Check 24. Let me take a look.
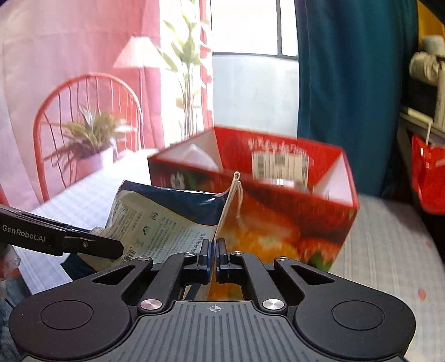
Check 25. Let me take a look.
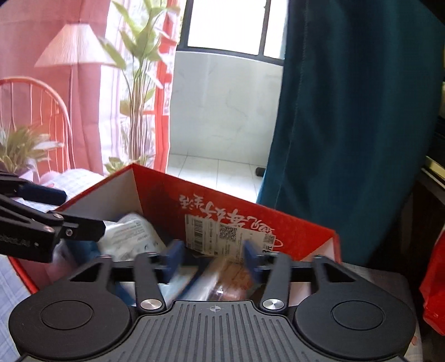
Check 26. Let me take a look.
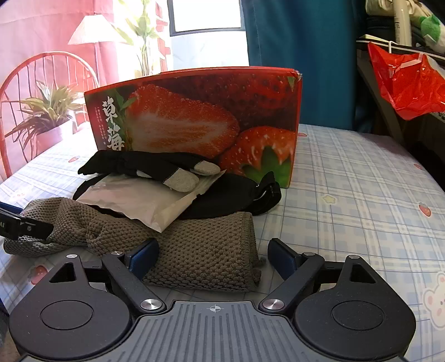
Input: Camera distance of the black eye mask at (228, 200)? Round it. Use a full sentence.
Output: The black eye mask at (228, 200) lies at roughly 19 cm from the camera.
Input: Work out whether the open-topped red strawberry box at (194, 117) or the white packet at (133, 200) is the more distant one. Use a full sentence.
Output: Of the open-topped red strawberry box at (194, 117) and the white packet at (133, 200), the more distant from the viewpoint is the open-topped red strawberry box.
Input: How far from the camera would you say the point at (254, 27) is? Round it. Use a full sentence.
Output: Looking through the camera, the point at (254, 27) is about 39 cm away.
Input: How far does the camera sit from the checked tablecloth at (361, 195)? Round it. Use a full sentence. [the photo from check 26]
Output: From the lens, the checked tablecloth at (361, 195) is about 21 cm away.
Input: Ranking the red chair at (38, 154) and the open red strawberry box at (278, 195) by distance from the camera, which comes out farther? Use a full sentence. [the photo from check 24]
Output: Ranking the red chair at (38, 154) and the open red strawberry box at (278, 195) by depth, the farther comes out as the red chair.
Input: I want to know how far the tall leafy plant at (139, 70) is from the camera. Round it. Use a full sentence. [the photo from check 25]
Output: The camera is separated from the tall leafy plant at (139, 70) by 63 cm.
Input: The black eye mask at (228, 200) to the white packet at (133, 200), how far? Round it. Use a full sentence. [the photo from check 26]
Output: A string stretched from the black eye mask at (228, 200) to the white packet at (133, 200) would measure 9 cm.
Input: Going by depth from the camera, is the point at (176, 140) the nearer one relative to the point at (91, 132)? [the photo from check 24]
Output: No
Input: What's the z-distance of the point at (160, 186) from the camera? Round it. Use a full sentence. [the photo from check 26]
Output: The point at (160, 186) appears at a camera distance of 20 cm.
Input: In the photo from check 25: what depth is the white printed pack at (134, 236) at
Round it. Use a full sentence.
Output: The white printed pack at (134, 236) has a depth from the camera of 22 cm.
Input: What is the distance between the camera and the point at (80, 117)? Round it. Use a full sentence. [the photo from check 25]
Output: Measured from the camera, the point at (80, 117) is 50 cm away.
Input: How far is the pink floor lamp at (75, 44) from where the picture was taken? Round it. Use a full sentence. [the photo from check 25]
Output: The pink floor lamp at (75, 44) lies at roughly 36 cm from the camera.
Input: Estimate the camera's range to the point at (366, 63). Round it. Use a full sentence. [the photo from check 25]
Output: The distance between the lens and the point at (366, 63) is 20 cm.
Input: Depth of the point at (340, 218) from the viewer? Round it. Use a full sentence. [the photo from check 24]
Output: Along the camera's viewing axis, the point at (340, 218) is 21 cm out.
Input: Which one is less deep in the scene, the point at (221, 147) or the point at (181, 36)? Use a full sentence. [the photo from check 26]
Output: Of the two, the point at (221, 147) and the point at (181, 36), the one nearest the camera is the point at (221, 147).
